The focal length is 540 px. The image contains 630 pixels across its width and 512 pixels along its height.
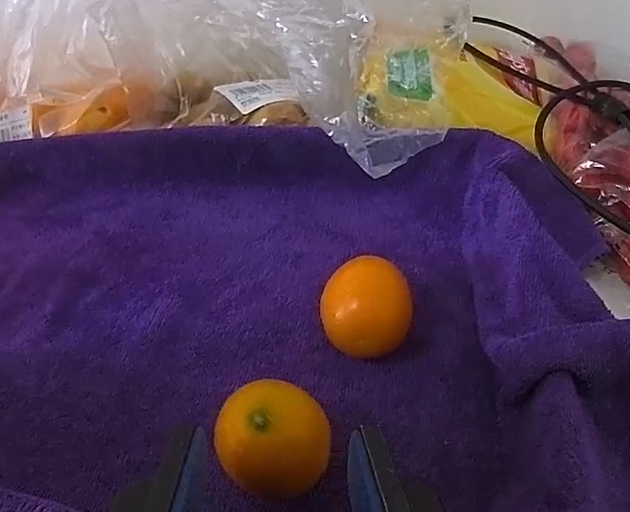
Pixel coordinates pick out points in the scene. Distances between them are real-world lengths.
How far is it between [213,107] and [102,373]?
0.158 m

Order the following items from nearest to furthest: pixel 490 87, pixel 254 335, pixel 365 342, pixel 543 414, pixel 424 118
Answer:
pixel 543 414, pixel 365 342, pixel 254 335, pixel 424 118, pixel 490 87

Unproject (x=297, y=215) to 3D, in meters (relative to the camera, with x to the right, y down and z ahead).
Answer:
(-0.008, -0.019, 0.260)

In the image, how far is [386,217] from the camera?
256 millimetres

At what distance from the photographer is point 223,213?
26.4cm

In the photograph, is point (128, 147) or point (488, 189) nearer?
point (488, 189)

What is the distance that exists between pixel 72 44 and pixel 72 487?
0.729 feet

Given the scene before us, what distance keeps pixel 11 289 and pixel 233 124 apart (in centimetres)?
13.9

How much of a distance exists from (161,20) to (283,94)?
0.077 m

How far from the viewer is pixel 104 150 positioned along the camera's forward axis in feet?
0.896

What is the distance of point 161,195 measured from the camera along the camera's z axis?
0.277m

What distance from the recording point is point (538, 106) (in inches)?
10.93

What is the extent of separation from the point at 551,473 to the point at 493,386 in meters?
0.054

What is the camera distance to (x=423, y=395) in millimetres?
176

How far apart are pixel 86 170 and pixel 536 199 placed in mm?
227

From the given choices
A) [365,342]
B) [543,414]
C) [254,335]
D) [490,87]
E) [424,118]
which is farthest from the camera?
[490,87]

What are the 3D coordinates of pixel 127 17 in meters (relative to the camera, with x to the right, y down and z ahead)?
(-0.093, -0.123, 0.247)

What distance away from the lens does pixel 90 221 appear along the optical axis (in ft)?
0.869

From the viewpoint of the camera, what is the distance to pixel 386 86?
10.70 inches

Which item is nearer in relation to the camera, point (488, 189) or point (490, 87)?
point (488, 189)

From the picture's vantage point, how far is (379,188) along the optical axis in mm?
263

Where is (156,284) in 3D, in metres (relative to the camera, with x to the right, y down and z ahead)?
(-0.067, 0.012, 0.224)

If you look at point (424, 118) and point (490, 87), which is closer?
point (424, 118)
